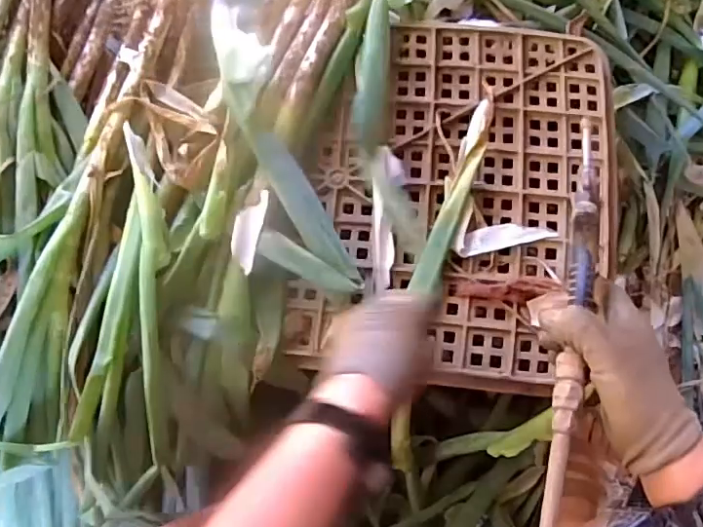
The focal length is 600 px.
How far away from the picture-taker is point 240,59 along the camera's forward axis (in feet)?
2.06

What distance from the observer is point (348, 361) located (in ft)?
1.49

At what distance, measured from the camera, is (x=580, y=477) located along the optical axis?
2.375ft

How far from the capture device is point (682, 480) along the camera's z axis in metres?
0.31

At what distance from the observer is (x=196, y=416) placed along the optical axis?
586mm

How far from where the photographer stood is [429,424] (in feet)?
2.61

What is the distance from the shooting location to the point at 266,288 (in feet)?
2.00

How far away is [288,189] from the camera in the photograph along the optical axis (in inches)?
23.28

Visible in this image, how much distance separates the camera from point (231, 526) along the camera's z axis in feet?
1.10
